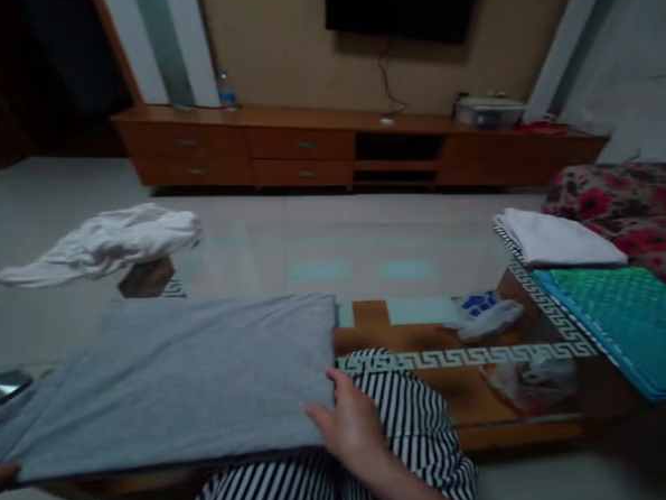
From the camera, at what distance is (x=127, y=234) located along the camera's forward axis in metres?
0.713

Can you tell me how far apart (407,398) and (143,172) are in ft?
6.586

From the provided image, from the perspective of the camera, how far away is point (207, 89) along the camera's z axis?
76.07 inches

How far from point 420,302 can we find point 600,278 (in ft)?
1.269

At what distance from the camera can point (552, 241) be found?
702 millimetres

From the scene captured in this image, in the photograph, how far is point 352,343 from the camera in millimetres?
879

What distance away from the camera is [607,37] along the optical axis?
1709 millimetres

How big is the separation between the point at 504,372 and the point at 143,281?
2.689 ft

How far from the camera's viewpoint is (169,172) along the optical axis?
6.564 feet

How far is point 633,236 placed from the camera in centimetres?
89.5

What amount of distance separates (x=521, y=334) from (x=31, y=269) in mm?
1102

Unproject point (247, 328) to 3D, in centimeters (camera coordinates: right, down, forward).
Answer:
(-12.1, 15.6, 54.8)

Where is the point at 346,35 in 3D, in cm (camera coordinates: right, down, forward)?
(8.9, -141.4, 180.4)

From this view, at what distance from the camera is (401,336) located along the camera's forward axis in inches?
34.75

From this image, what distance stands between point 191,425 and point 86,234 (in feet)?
1.678

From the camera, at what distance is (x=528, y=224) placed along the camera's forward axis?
2.545ft

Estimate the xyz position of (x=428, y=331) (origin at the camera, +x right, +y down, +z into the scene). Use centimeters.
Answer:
(26.6, 29.4, 91.3)

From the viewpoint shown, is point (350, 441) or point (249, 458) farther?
point (249, 458)

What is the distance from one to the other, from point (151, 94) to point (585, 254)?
86.48 inches
